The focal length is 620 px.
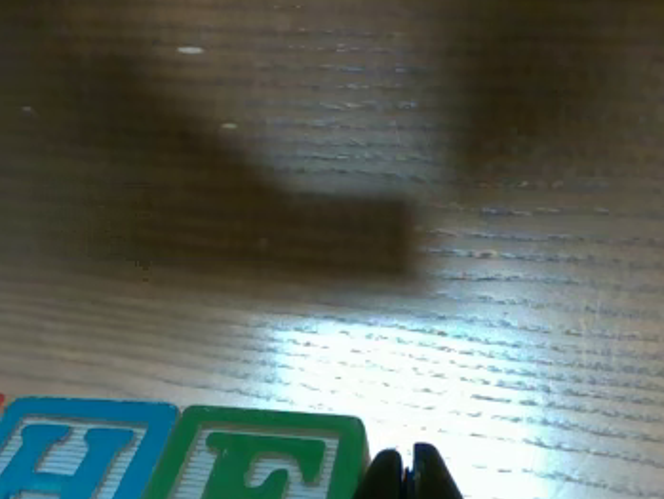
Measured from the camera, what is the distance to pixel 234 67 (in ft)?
0.450

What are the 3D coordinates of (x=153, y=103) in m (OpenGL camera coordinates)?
(-0.040, 0.033, -0.144)

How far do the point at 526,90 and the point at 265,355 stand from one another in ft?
0.284

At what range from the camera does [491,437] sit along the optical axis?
146 millimetres

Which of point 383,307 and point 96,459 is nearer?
point 96,459

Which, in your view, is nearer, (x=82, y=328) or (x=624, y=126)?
(x=624, y=126)

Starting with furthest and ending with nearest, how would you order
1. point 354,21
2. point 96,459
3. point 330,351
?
point 330,351
point 354,21
point 96,459

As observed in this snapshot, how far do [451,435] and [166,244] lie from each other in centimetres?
8.3

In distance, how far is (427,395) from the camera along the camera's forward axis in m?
0.147

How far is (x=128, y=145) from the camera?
5.84 inches

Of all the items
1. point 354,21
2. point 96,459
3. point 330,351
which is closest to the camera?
point 96,459

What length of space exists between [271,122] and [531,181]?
58 mm

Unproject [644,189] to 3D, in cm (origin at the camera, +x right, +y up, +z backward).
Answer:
(6.4, 1.2, -12.2)

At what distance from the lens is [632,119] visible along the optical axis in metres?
0.119

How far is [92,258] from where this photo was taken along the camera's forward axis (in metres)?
0.159

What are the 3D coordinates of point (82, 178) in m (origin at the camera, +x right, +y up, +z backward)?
(-0.059, 0.017, -0.154)

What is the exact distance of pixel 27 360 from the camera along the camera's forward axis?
17.4 cm

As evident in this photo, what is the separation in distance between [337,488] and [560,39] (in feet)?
0.305

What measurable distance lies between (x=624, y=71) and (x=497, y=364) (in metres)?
0.069

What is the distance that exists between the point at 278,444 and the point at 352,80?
0.075 meters

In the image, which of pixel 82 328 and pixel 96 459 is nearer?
pixel 96 459

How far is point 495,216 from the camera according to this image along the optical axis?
131 millimetres

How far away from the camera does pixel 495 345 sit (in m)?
0.139
